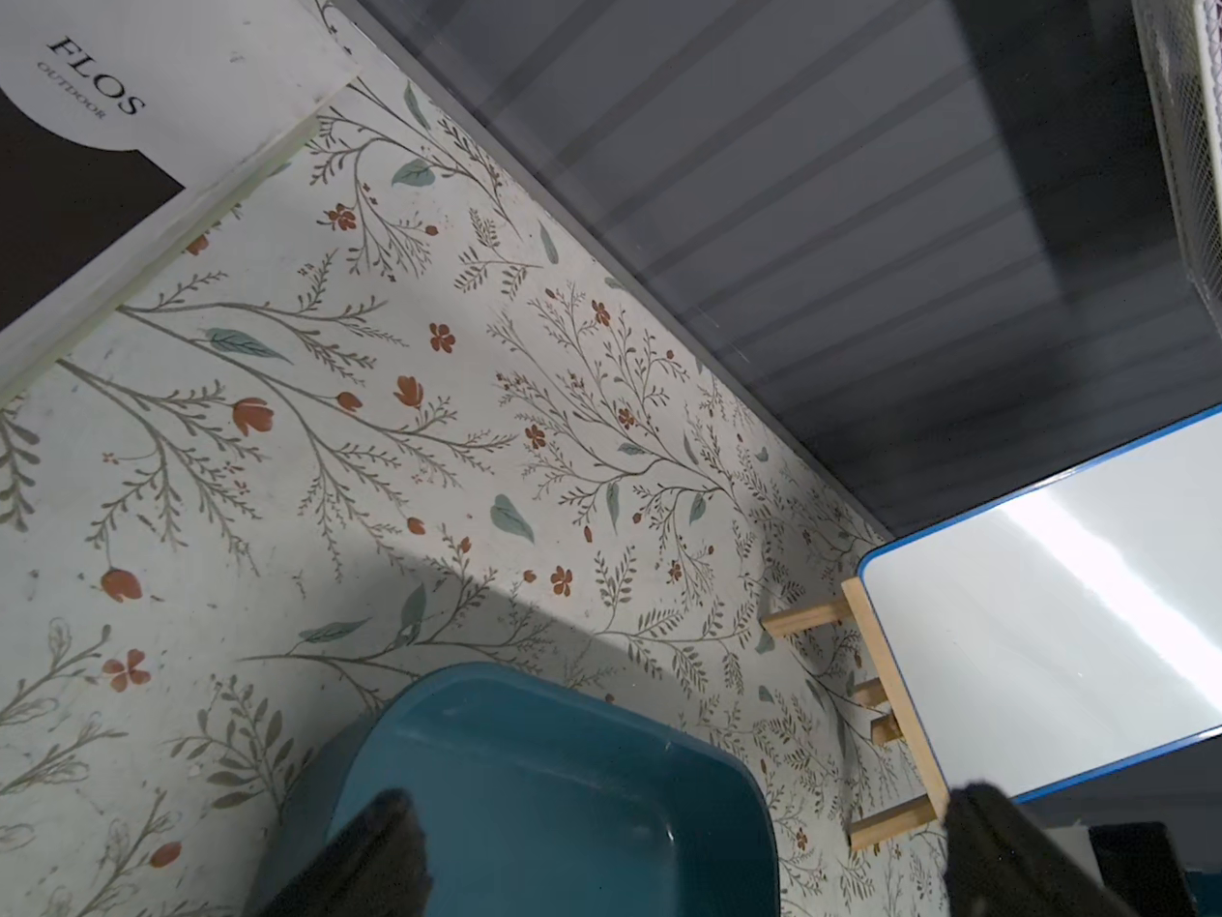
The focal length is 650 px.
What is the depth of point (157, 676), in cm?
21.3
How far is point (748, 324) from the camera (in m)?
0.588
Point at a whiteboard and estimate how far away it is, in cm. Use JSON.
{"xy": [1115, 613], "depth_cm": 46.5}
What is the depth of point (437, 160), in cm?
38.3
